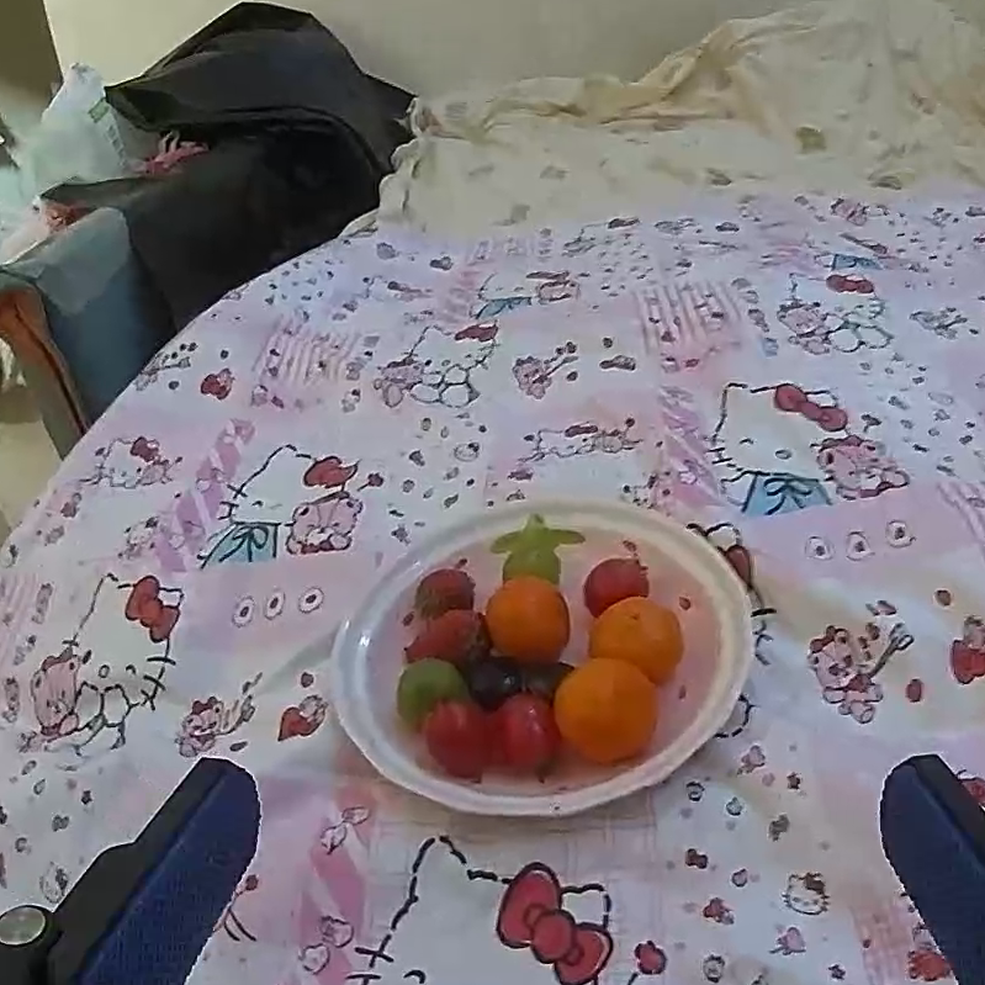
Does the orange at [609, 704] measure over 3 cm across?
A: Yes
B: No
A

Which 3D move takes the plate at [692, 581] to the orange at [609, 704], stated as camera left/right, up/down and forward/back distances?
A: 4.6 cm to the right, 4.8 cm down, 7.4 cm back
B: 4.6 cm to the left, 4.8 cm up, 7.4 cm back
C: 4.6 cm to the right, 4.8 cm up, 7.4 cm back
D: 4.6 cm to the left, 4.8 cm down, 7.4 cm back
D

